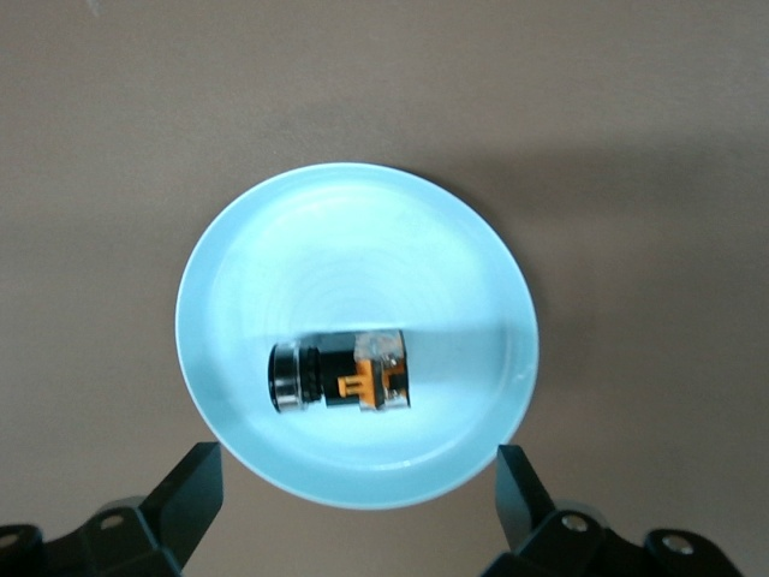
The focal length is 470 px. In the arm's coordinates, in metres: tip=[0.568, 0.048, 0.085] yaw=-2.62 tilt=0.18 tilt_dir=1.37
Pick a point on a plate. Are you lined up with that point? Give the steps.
Plate: at (362, 241)
Spot straight below the gripper: (379, 402)
Error right in the picture ≈ -0.011 m
Error up in the picture ≈ 0.071 m
Picture right, in the arm's axes = (cos(yaw), sin(yaw)) = (cos(-2.62), sin(-2.62)) = (-0.867, -0.498)
Picture up, in the arm's axes = (-sin(yaw), cos(yaw)) = (0.498, -0.867)
Move = error right × picture right + error up × picture up = -0.011 × (-0.867, -0.498) + 0.071 × (0.498, -0.867) = (0.045, -0.056) m
New position = tip + move = (0.568, 0.048) + (0.045, -0.056) = (0.613, -0.008) m
Length of the move = √(0.045² + (-0.056)²) = 0.072 m
Lined up (within 0.02 m)? 0.072 ≥ 0.02, so no
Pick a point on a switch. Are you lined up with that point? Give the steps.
Switch: at (341, 373)
Spot straight below the gripper: (379, 402)
Error right in the picture ≈ -0.018 m
Error up in the picture ≈ 0.013 m
Picture right, in the arm's axes = (cos(yaw), sin(yaw)) = (cos(-2.62), sin(-2.62)) = (-0.867, -0.498)
Picture up, in the arm's axes = (-sin(yaw), cos(yaw)) = (0.498, -0.867)
Move = error right × picture right + error up × picture up = -0.018 × (-0.867, -0.498) + 0.013 × (0.498, -0.867) = (0.022, -0.002) m
New position = tip + move = (0.568, 0.048) + (0.022, -0.002) = (0.590, 0.046) m
Length of the move = √(0.022² + (-0.002)²) = 0.022 m
Lined up (within 0.02 m)? 0.022 ≥ 0.02, so no
